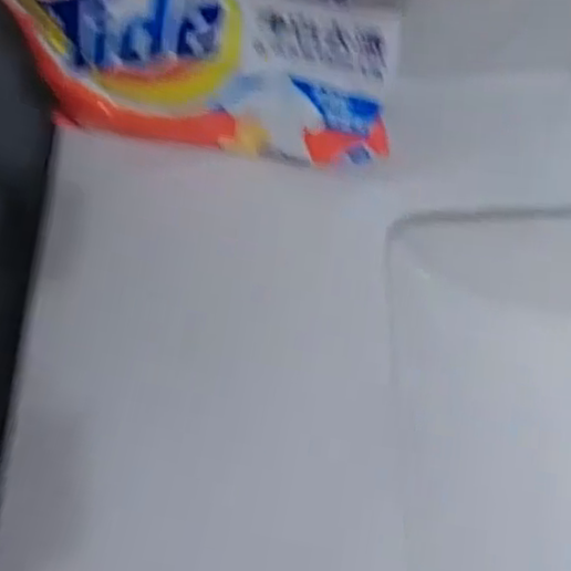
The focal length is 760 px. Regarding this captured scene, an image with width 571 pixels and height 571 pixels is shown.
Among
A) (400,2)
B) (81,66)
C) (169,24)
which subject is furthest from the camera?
(81,66)

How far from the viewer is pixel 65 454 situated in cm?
35.8

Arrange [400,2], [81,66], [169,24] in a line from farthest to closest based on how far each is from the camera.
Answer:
[81,66] > [169,24] > [400,2]

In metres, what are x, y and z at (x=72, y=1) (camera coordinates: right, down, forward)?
(-0.095, -0.128, 0.345)

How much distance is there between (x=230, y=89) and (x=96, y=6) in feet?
0.24

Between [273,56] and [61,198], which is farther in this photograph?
[61,198]

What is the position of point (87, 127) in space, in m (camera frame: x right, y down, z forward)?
(-0.109, -0.088, 0.429)

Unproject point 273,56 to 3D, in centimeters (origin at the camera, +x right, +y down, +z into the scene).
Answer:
(-0.5, -11.1, 36.4)

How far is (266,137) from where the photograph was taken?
15.77 inches

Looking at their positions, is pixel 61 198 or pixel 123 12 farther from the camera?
pixel 61 198

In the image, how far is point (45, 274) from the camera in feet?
1.31

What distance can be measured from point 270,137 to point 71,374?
15.3 cm

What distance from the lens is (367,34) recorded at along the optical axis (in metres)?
0.33

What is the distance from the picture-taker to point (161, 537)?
0.36 metres

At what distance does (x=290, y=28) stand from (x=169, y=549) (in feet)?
0.81

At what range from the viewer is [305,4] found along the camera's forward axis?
334 millimetres

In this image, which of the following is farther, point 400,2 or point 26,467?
point 26,467

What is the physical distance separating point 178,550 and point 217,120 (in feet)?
0.70

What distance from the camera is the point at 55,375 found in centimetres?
37.1

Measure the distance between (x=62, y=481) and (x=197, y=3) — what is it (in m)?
0.22

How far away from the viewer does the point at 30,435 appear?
0.36 meters

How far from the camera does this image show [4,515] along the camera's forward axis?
0.35 metres

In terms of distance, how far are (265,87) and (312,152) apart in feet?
0.13
